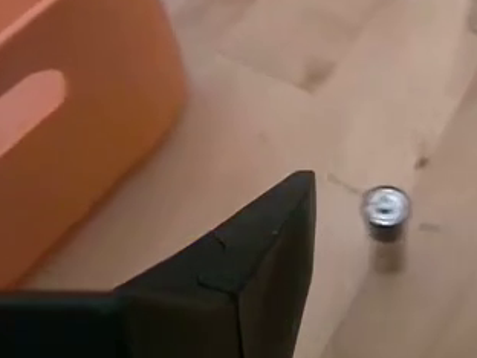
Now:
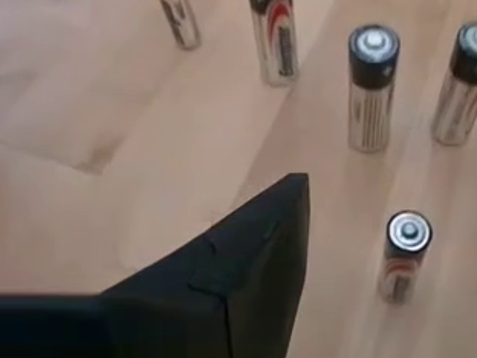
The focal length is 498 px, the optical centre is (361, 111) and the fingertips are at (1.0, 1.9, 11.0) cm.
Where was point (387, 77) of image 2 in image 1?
out of view
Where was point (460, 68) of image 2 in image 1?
out of view
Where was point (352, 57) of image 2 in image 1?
out of view
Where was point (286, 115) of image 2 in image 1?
out of view
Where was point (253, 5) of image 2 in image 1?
out of view
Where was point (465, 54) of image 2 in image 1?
out of view
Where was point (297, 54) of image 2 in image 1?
out of view
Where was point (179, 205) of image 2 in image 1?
[390, 133]
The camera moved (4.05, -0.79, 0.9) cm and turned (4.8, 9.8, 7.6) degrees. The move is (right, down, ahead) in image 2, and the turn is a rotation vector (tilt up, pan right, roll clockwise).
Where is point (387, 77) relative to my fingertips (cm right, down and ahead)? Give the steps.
In image 1: out of view, so can't triangulate
Depth ≈ 13.7 cm
Right of the camera = (x - centre x) × depth / focal length = (387 - 361) × 13.7 / 498 = 0.7 cm
Down from the camera = (y - centre y) × depth / focal length = (77 - 111) × 13.7 / 498 = -0.9 cm
Offset = (right, down, depth) - fingertips = (0.7, -0.9, 13.7) - (1.0, 1.9, 11.0) = (-0.3, -2.8, 2.7) cm
Between the fingers? no
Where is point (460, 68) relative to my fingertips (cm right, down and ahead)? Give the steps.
In image 1: out of view, so can't triangulate
Depth ≈ 13.9 cm
Right of the camera = (x - centre x) × depth / focal length = (460 - 361) × 13.9 / 498 = 2.8 cm
Down from the camera = (y - centre y) × depth / focal length = (68 - 111) × 13.9 / 498 = -1.2 cm
Offset = (right, down, depth) - fingertips = (2.8, -1.2, 13.9) - (1.0, 1.9, 11.0) = (1.8, -3.1, 2.9) cm
Between the fingers? no
